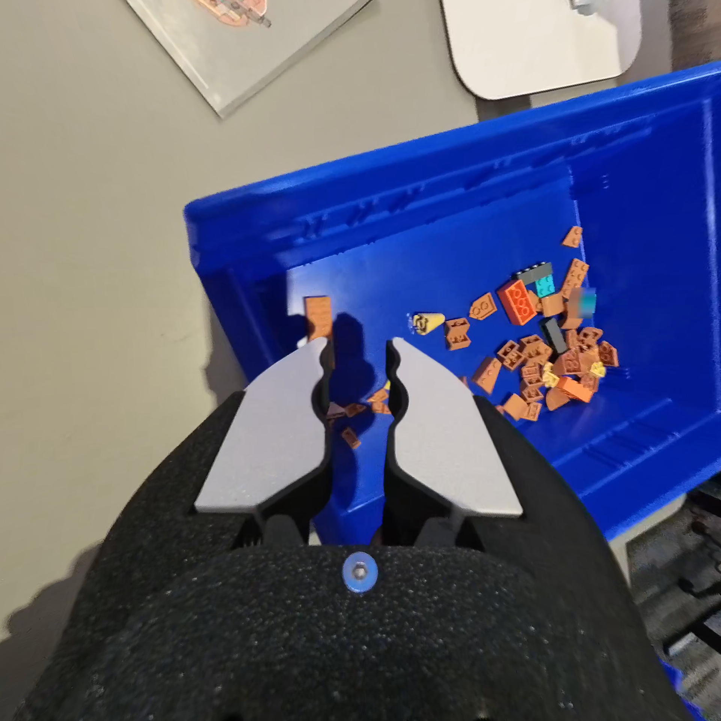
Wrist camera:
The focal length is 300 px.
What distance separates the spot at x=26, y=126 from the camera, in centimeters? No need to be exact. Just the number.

15

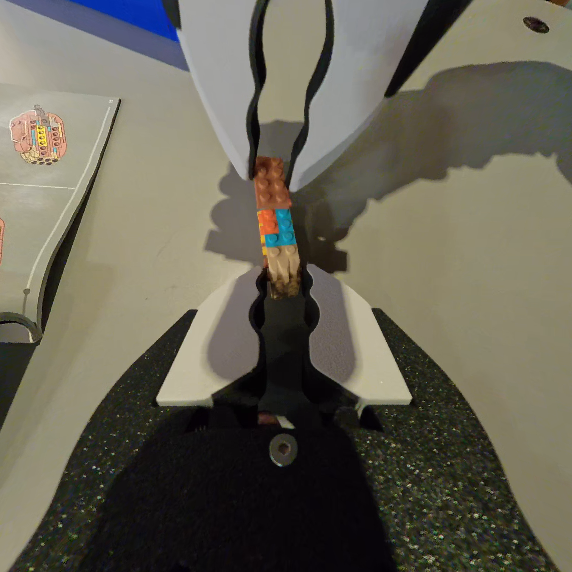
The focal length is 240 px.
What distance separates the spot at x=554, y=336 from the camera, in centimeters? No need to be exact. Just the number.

17

